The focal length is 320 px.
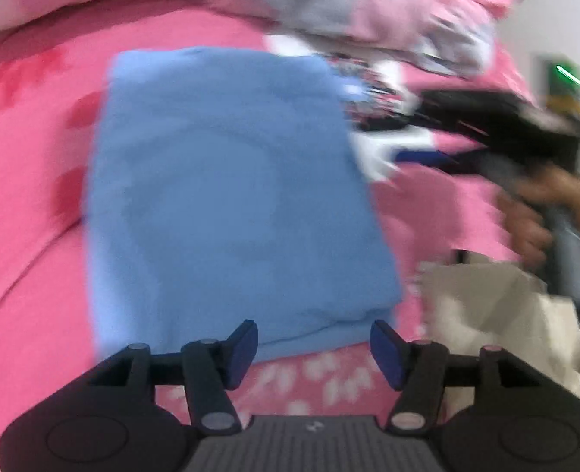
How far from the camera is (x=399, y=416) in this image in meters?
0.058

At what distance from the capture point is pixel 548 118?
0.158 metres

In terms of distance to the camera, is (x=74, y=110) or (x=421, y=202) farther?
(x=421, y=202)

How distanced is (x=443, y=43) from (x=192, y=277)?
1.649 feet

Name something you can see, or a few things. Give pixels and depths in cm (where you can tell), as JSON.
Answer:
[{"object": "bright pink flower-printed bed cover", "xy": [22, 224]}, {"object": "light blue folded cloth garment", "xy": [229, 198], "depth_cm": 25.6}]

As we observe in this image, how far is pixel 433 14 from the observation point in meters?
0.355

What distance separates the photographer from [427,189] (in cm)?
33.3

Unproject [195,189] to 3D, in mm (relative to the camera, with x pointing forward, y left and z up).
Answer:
(249, 76, 37)

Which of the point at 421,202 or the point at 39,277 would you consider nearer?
the point at 39,277

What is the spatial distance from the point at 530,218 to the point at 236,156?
0.240 m

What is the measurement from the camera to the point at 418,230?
1.015ft

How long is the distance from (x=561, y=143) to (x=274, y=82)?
0.879 feet

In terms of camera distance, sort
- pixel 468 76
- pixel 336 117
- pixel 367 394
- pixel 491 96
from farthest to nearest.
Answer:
pixel 468 76 > pixel 336 117 > pixel 367 394 > pixel 491 96

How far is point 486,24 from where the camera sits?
0.493m

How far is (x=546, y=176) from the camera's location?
0.557 ft

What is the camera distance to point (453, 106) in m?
0.192

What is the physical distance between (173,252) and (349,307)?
14.4cm

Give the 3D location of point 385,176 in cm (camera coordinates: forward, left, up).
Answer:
(31.7, -9.8, 6.2)
